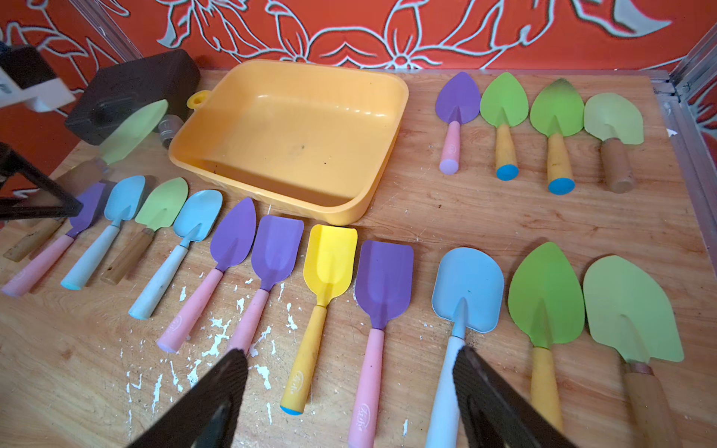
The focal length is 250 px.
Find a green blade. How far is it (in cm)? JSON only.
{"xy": [504, 103], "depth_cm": 41.7}
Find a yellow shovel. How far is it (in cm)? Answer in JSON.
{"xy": [332, 241], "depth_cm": 34.9}
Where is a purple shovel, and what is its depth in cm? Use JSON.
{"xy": [459, 97], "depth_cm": 43.7}
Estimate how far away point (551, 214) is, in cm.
32.8
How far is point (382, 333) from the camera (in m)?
0.287
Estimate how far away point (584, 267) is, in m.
0.294
